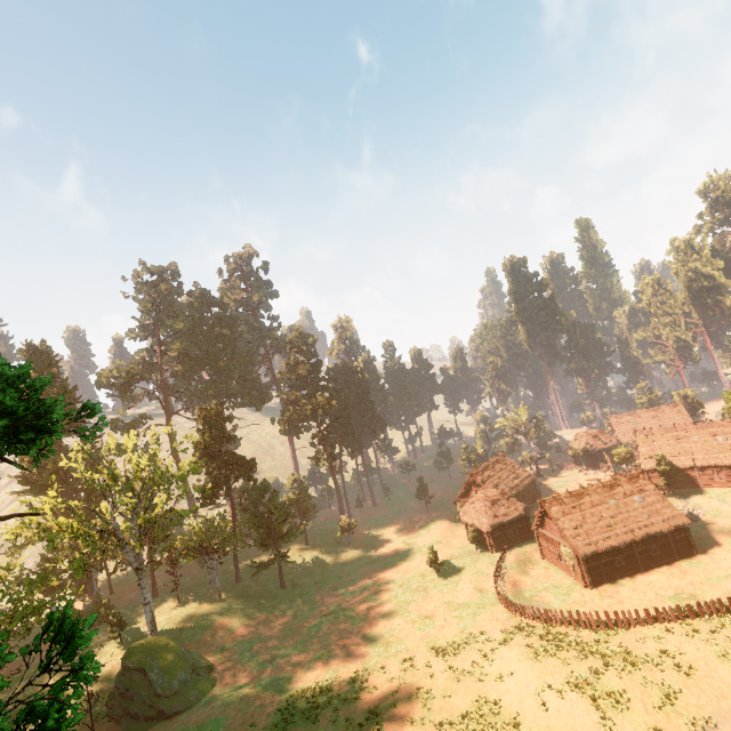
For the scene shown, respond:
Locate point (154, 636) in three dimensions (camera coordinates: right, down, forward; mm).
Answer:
(-20126, 25907, 34906)

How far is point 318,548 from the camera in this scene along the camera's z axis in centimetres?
5703

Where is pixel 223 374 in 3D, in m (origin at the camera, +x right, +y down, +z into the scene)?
(-26.29, 1.58, 67.56)

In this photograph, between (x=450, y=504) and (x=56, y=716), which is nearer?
(x=56, y=716)

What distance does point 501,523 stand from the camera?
4631cm

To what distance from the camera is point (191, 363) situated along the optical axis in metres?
65.4

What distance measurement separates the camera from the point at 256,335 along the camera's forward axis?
77188mm

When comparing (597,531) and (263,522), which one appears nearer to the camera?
(597,531)

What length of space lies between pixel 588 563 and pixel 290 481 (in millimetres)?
40616

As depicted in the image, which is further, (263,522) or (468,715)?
(263,522)

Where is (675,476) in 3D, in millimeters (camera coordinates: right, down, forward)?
(42077, 15111, 49594)

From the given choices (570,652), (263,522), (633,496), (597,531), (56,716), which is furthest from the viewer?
(263,522)

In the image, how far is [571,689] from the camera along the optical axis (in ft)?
72.4

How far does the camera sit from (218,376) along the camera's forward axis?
67000mm

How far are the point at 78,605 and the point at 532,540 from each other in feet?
216

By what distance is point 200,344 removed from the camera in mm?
63906

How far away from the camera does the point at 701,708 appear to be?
19109mm

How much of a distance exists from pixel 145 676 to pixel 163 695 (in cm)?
233

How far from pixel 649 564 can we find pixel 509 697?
75.5 feet

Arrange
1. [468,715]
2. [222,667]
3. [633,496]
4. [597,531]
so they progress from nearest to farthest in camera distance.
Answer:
1. [468,715]
2. [222,667]
3. [597,531]
4. [633,496]

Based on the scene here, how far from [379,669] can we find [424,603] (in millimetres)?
9589

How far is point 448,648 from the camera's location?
30.6 m

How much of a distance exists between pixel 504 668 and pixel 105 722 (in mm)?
30493
